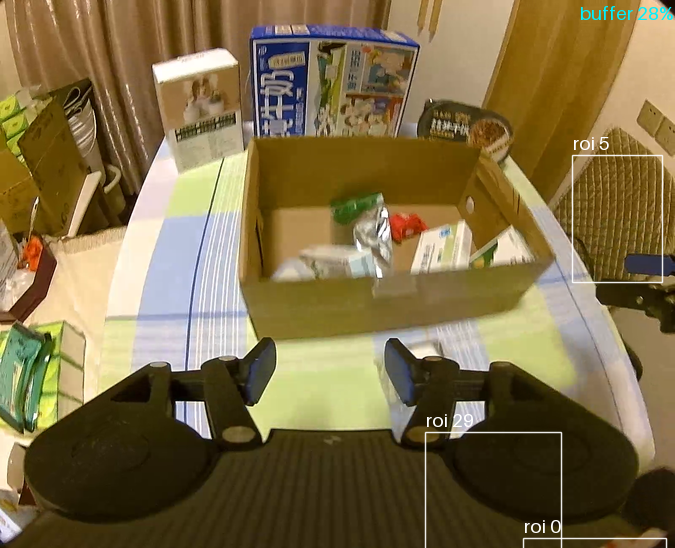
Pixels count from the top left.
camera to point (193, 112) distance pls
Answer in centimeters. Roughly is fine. 40
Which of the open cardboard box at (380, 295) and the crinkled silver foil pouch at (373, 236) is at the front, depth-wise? open cardboard box
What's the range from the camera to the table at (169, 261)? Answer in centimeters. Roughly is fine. 38
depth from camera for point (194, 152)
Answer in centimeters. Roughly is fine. 46
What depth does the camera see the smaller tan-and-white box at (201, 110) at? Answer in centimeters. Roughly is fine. 41
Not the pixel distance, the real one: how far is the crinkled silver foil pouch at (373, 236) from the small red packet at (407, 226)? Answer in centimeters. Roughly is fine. 7
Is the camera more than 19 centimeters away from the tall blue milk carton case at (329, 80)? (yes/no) Yes
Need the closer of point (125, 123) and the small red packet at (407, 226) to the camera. small red packet at (407, 226)
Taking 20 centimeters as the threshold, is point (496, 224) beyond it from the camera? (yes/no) Yes
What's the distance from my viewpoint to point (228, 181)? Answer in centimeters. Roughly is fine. 48
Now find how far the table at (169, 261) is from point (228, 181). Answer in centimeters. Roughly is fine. 17
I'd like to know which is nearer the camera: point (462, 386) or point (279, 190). point (462, 386)
